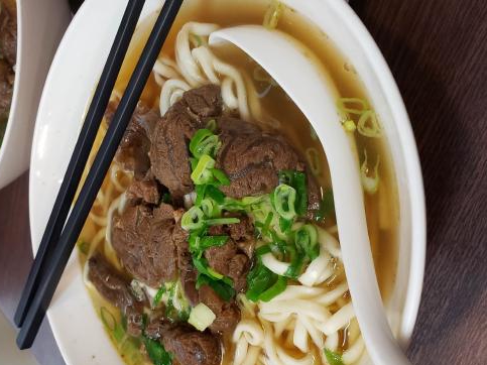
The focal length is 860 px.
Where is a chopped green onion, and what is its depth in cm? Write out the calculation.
Location: (298, 188)
Opposite edges: (289, 170), (306, 213)
Span in the image = √((306 - 289)² + (213 - 170)²) = 46 px
Real span ≈ 1.9 cm
Distance from the camera = focal length · real span / span in the image = 860 · 1.9 / 46 = 35.5 cm
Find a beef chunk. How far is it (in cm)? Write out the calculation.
Location: (180, 137)
Opposite edges: (162, 184), (202, 87)
Span in the image = √((202 - 162)² + (184 - 87)²) = 105 px
Real span ≈ 4.6 cm
Distance from the camera = focal length · real span / span in the image = 860 · 4.6 / 105 = 37.7 cm
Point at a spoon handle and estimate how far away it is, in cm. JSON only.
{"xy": [348, 213], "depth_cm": 33.0}
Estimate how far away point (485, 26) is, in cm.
31.6
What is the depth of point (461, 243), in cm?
32.9
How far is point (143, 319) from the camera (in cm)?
43.0
